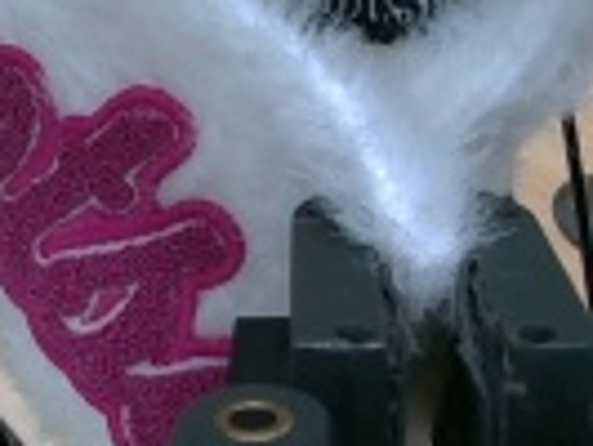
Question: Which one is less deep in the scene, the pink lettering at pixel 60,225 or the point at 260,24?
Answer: The point at 260,24.

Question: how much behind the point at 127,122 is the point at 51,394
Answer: ~0.028 m.

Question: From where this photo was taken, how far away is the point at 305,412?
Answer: ~0.071 m.

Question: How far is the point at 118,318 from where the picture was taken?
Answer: ~0.119 m.

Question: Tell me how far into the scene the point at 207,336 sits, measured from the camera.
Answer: ~0.114 m.

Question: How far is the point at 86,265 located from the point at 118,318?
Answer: ~0.008 m.

